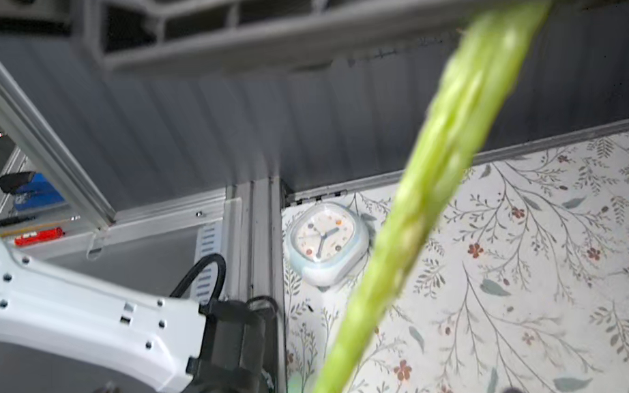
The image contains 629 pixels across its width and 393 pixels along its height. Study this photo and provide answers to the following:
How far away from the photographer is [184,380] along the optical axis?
38.9 cm

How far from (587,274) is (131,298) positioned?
473mm

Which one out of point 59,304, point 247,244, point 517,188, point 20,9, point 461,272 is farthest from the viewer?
point 247,244

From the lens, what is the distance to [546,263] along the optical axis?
1.768ft

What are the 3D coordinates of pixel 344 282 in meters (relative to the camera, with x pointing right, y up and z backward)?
(0.036, -0.098, -0.583)

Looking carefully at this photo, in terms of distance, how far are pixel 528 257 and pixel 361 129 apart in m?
0.27

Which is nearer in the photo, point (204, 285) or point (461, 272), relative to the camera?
point (461, 272)

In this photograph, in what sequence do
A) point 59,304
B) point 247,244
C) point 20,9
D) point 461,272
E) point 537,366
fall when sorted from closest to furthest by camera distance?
point 20,9, point 59,304, point 537,366, point 461,272, point 247,244

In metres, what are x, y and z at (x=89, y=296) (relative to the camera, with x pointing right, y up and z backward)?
(-0.179, -0.072, -0.368)

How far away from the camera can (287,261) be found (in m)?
0.62

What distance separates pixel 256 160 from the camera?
698mm

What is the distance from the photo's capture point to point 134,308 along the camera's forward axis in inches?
15.12

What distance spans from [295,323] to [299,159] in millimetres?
239

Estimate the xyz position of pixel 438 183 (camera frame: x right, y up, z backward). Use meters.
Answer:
(0.017, 0.002, -0.063)

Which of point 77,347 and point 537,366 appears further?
point 537,366

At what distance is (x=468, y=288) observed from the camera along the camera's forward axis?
542 millimetres

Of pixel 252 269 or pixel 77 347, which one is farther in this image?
pixel 252 269

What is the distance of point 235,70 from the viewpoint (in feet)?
0.25

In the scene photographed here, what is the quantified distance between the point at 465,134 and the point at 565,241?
0.56 metres

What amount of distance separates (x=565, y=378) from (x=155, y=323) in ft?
1.28

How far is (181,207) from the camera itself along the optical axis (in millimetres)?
732

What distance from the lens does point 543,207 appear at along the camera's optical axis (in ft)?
1.91

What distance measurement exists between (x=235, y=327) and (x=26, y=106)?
0.41m
